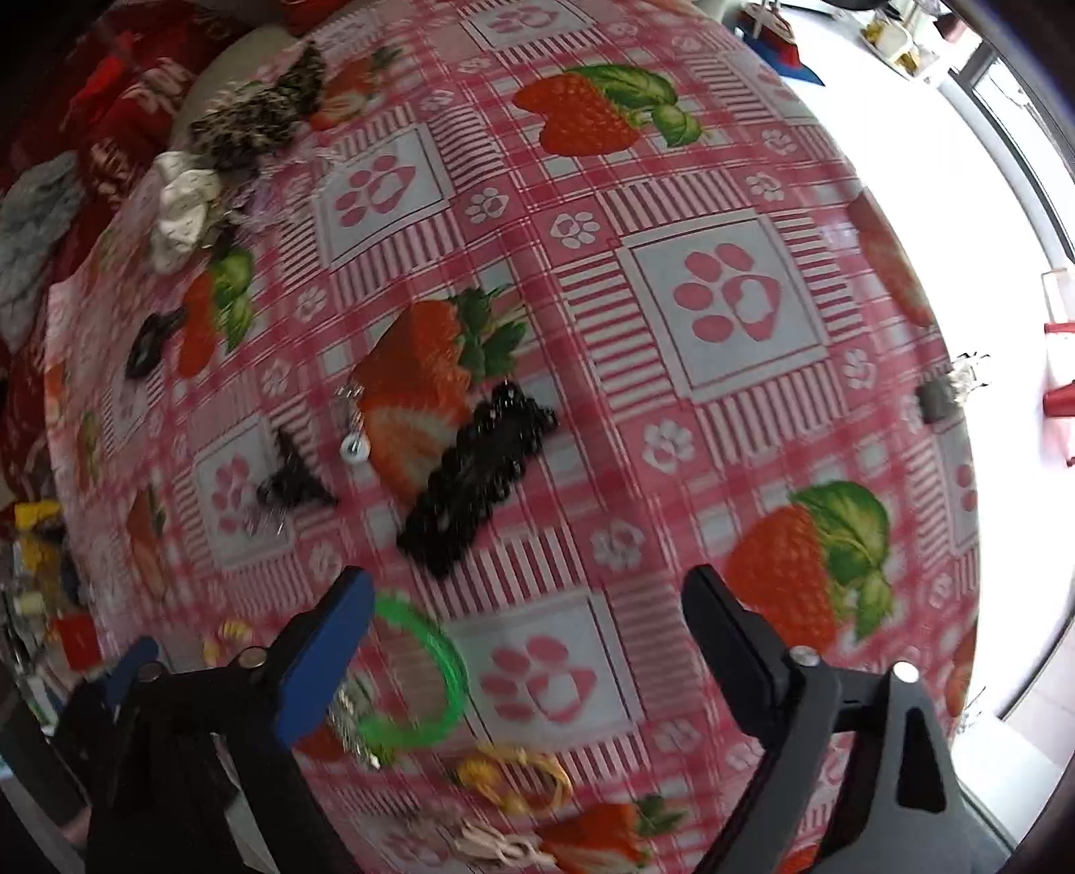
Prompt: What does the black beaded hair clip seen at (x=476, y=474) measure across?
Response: About 2.8 centimetres across.

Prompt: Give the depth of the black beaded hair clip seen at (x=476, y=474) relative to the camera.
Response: 15.3 centimetres or so.

